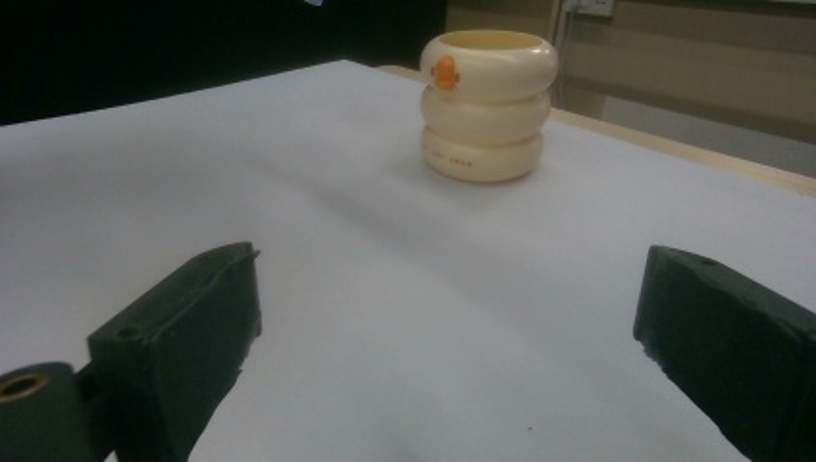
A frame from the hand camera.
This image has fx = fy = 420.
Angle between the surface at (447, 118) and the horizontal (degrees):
88
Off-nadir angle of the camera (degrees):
54
